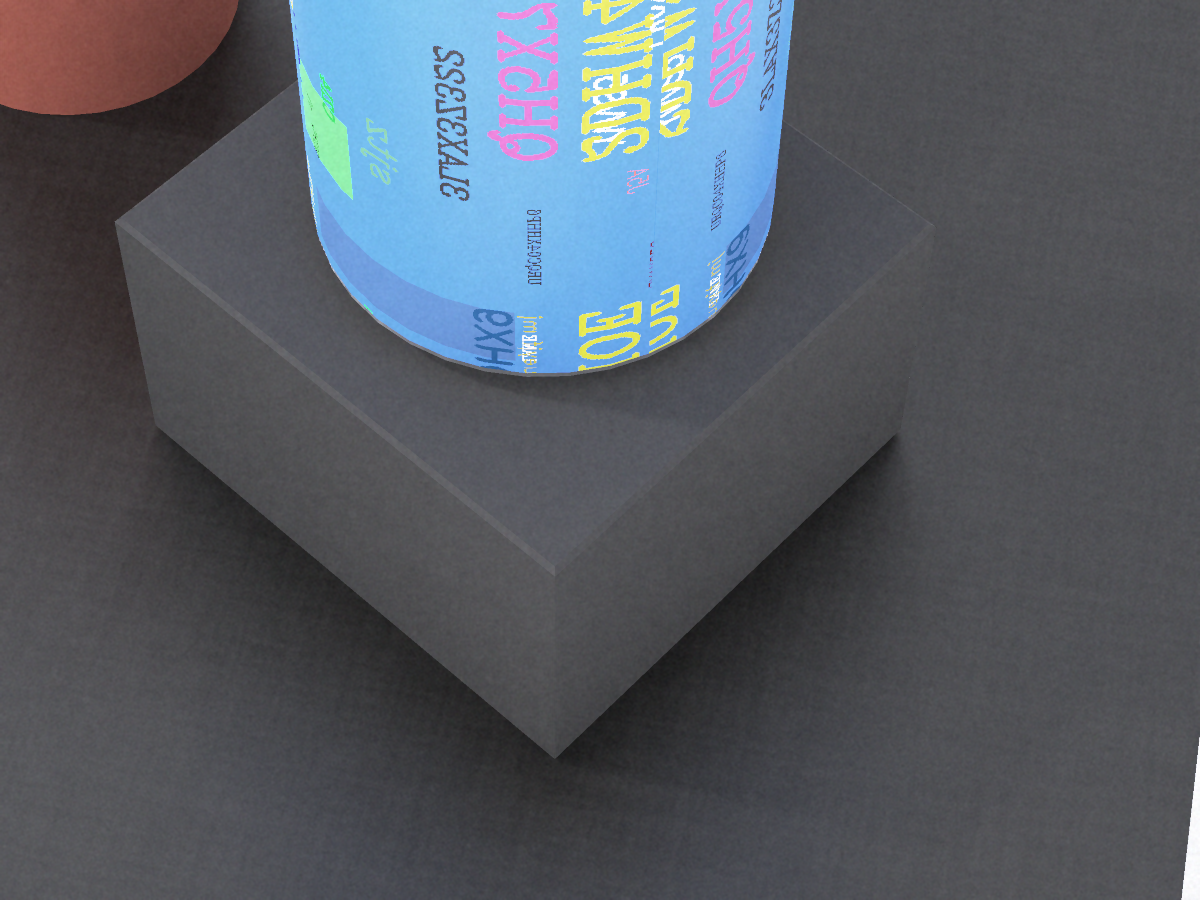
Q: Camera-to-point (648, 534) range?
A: ~41.3 centimeters
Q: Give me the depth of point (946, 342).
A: ~48.3 centimeters
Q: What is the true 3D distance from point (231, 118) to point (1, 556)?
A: ~9.2 centimeters
